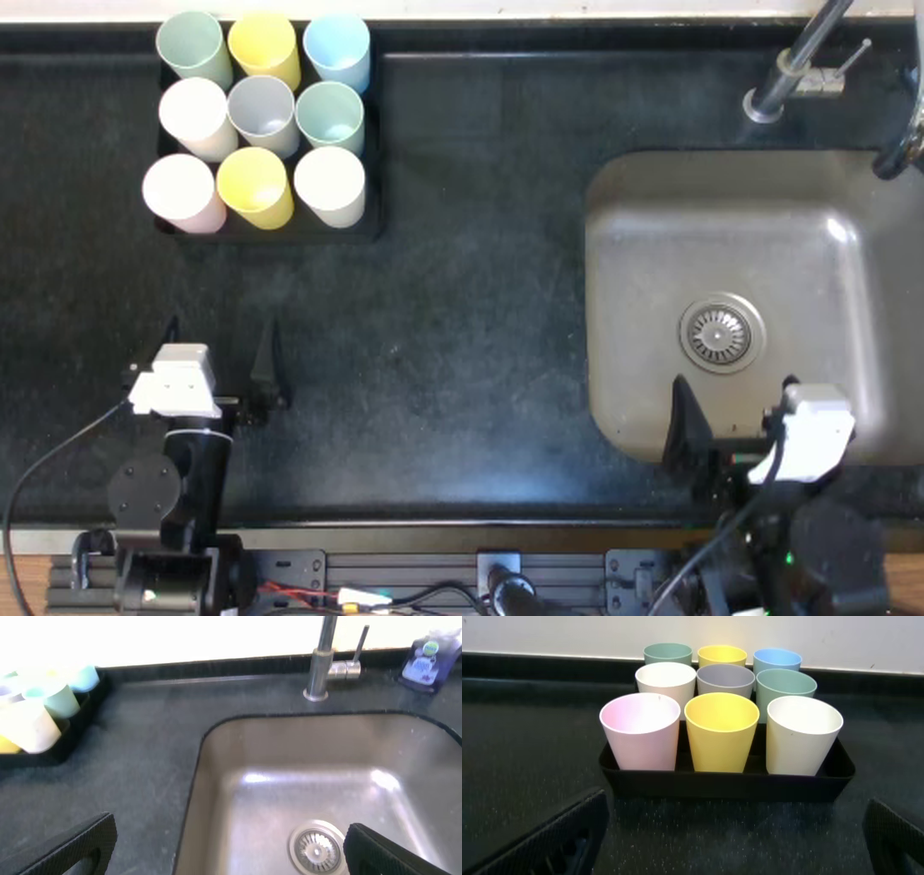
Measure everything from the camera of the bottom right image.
- estimated width of the white cup located at (802,734): 2.8 in.
- the tray located at (728,780) depth value: 10.9 in.
- the white cup located at (802,734) camera range: 10.2 in.
- 3D distance between the white cup located at (802,734) and the tray located at (728,780): 3.5 in.
